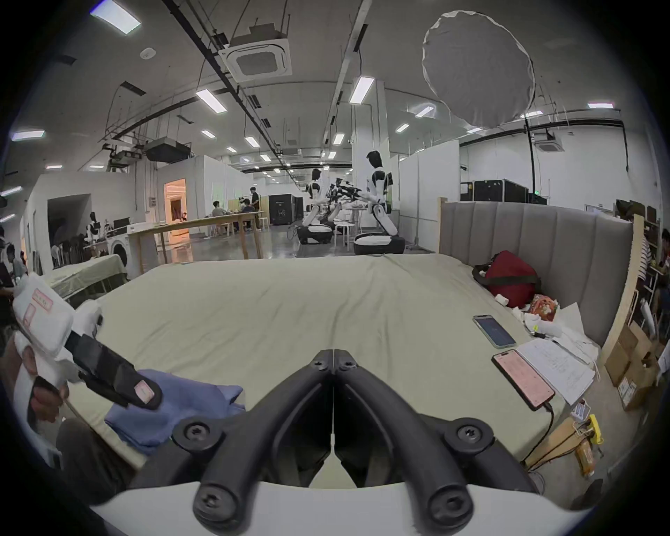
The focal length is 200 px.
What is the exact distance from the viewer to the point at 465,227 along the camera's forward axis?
900mm

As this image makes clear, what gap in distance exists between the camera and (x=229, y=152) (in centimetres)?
645.9

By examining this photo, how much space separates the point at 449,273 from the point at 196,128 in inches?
342.10

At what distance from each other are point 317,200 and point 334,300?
3442 mm

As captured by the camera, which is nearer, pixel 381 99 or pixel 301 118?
pixel 381 99

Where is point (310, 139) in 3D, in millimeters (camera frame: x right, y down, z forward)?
(-1018, -5386, 7105)

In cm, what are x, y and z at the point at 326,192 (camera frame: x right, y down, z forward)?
(-18.1, -158.5, 392.7)

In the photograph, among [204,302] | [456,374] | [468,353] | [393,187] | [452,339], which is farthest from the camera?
[393,187]

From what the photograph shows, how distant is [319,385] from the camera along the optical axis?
80 millimetres

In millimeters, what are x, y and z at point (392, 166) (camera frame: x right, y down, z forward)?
(1306, -2317, 4005)

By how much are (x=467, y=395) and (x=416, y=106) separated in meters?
8.051

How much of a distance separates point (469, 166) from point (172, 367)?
9.279 m

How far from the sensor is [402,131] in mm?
6294

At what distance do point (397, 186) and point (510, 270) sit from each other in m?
3.850

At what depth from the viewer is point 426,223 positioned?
303.6 cm

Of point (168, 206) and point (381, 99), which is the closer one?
point (381, 99)

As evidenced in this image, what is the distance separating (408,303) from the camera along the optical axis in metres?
0.580

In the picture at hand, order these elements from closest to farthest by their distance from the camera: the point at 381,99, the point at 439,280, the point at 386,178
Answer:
the point at 439,280 → the point at 386,178 → the point at 381,99

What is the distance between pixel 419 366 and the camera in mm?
331

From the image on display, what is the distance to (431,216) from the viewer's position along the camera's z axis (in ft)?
9.467

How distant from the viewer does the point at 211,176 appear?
18.786ft

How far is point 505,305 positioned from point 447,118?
8.374 metres

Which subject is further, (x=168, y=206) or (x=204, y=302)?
(x=168, y=206)
